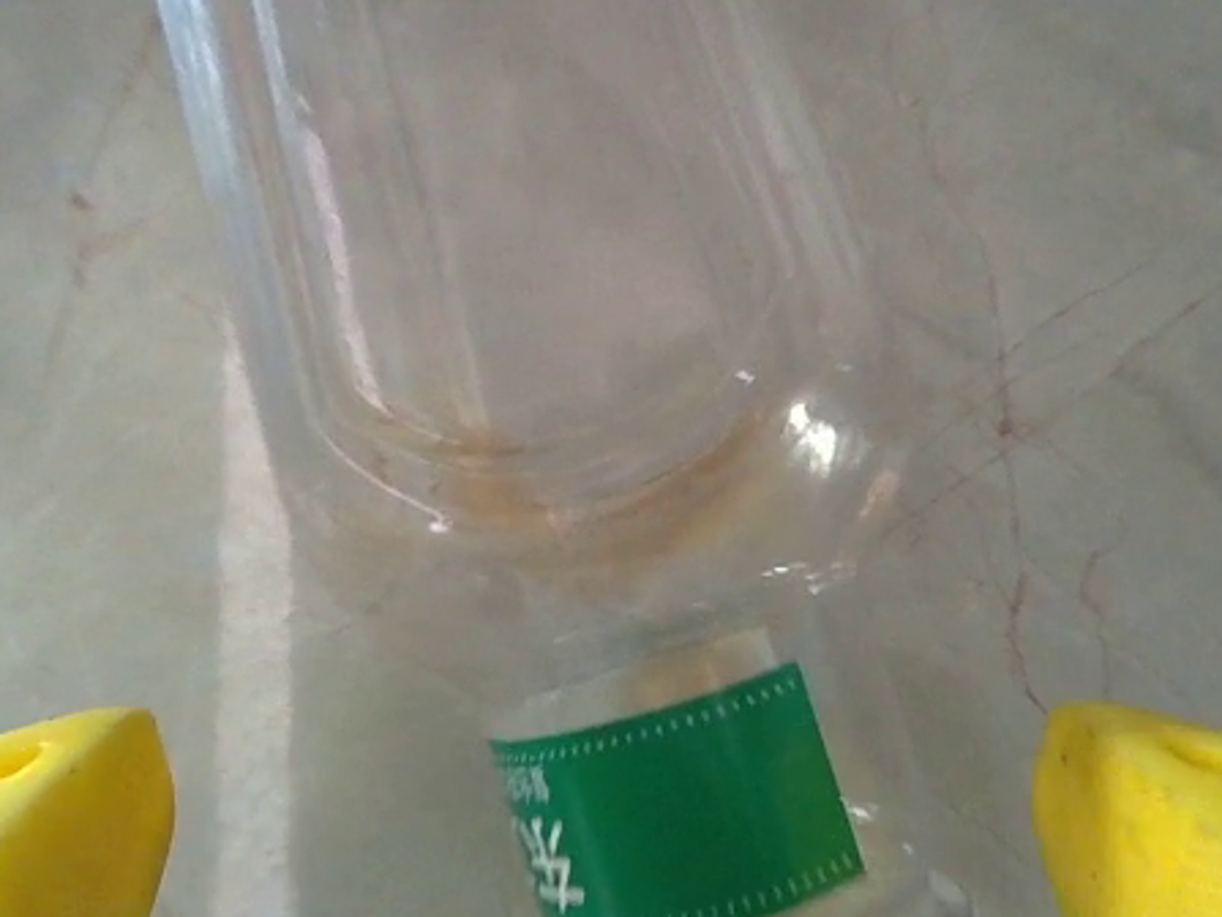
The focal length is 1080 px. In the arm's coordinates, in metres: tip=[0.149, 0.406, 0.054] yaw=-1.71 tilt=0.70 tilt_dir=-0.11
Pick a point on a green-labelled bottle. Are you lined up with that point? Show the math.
Green-labelled bottle: at (677, 809)
Spot straight below the gripper: (599, 765)
Error right in the picture: about 0.006 m
Error up in the picture: about -0.003 m
Picture right, in the arm's axes = (cos(yaw), sin(yaw)) = (cos(-1.71), sin(-1.71)) = (-0.139, -0.990)
Picture up, in the arm's axes = (-sin(yaw), cos(yaw)) = (0.990, -0.139)
Move = error right * picture right + error up * picture up = 0.006 * (-0.139, -0.990) + (-0.003) * (0.990, -0.139) = (-0.004, -0.006) m
New position = tip + move = (0.149, 0.406) + (-0.004, -0.006) = (0.145, 0.400) m
Length of the move = sqrt((-0.004)^2 + (-0.006)^2) = 0.007 m
Lined up (within 0.02 m)? 0.007 < 0.02, so yes
